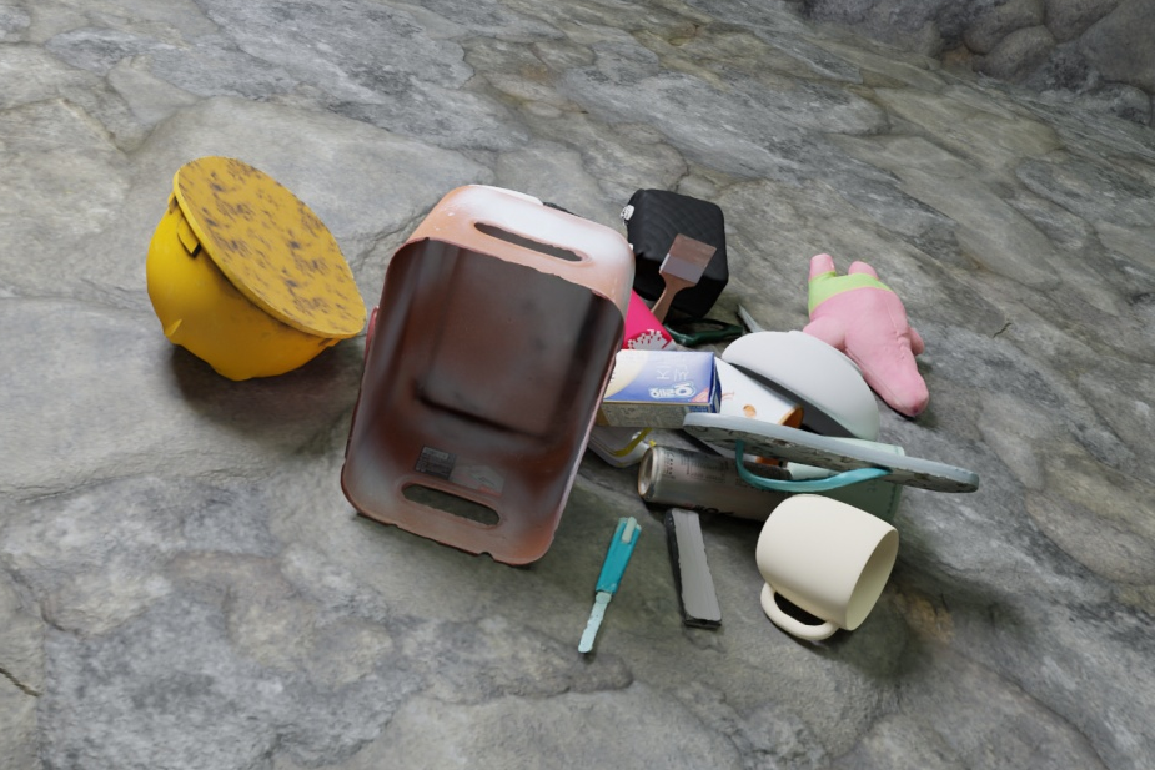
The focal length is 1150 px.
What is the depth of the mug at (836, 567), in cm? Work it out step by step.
Endpoints: (818, 494), (818, 641)
Actual span ≈ 12.5 cm
Apparent span = 641 − 494 = 147 px
Depth = focal length × actual span / apparent span = 1150 × 12.5 / 147 = 97.8 cm
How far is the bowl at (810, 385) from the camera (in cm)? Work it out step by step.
Endpoints: (748, 333), (876, 439)
Actual span ≈ 17.0 cm
Apparent span = √((876 − 748)² + (439 − 333)²) = 166 px
Depth = focal length × actual span / apparent span = 1150 × 17.0 / 166 = 117.8 cm
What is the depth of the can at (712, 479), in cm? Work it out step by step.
Endpoints: (637, 471), (787, 497)
Actual span ≈ 14.1 cm
Apparent span = √((787 − 637)² + (497 − 471)²) = 152 px
Depth = focal length × actual span / apparent span = 1150 × 14.1 / 152 = 106.7 cm
